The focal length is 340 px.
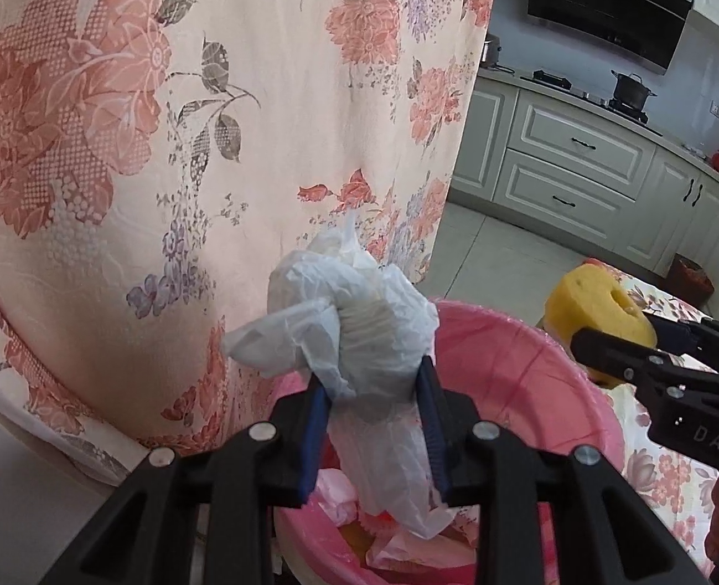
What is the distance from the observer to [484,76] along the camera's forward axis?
132.4 cm

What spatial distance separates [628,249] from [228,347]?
6.485ft

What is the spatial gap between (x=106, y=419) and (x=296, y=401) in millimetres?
140

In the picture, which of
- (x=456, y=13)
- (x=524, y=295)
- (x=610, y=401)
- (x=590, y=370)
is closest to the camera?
(x=590, y=370)

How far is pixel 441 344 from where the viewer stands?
11.86 inches

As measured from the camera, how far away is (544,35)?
4.459ft

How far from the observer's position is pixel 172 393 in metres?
0.15

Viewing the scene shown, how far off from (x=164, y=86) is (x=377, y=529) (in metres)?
0.32

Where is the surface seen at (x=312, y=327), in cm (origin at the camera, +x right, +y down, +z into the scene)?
(-1.4, 1.0, 10.0)

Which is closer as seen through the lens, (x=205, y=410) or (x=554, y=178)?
(x=205, y=410)

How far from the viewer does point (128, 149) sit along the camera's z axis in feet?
0.32

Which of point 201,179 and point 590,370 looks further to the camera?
point 201,179

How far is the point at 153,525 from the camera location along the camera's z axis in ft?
0.15

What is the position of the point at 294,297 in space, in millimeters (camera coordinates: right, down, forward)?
(-21, 2, 109)

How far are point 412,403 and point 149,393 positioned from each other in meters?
0.13

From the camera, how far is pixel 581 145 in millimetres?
1270

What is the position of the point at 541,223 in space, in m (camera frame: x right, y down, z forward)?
(0.978, -0.368, 1.624)

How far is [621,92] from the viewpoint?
1.15m

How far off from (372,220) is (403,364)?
0.27 m

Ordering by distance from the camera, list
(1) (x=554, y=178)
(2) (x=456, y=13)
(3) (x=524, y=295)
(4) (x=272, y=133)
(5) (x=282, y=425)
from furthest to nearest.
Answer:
1. (1) (x=554, y=178)
2. (3) (x=524, y=295)
3. (2) (x=456, y=13)
4. (4) (x=272, y=133)
5. (5) (x=282, y=425)

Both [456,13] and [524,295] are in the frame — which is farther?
[524,295]

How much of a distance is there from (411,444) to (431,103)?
0.44m

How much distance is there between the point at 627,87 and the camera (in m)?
1.10
